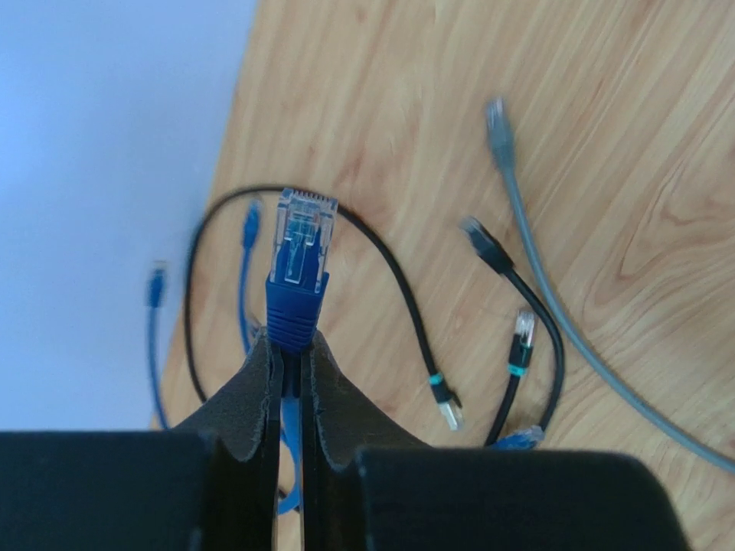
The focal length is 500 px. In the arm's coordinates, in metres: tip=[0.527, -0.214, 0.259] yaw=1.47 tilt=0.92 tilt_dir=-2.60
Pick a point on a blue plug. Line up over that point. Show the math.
Blue plug: pixel (298, 258)
Going straight down, the gripper lands at: (511, 259)
Gap right in the image ≈ 0.022 m (as if seen from straight overhead; perspective puts the point's pixel left of the landing spot)
Gap up in the image ≈ 0.031 m
Image right, in the arm's axes = (cos(yaw), sin(yaw)) = (cos(1.47), sin(1.47)) = (0.101, 0.995)
Image up, in the arm's axes = (-sin(yaw), cos(yaw)) = (-0.995, 0.101)
Move = gap right × image right + gap up × image up = 0.022 × (0.101, 0.995) + 0.031 × (-0.995, 0.101) = (-0.029, 0.025) m
Goal = tip + move = (0.527, -0.214) + (-0.029, 0.025) = (0.498, -0.189) m
Distance to move = √((-0.029)² + 0.025²) = 0.038 m
Lined up before moving (within 0.02 m)? 0.038 ≥ 0.02, so no
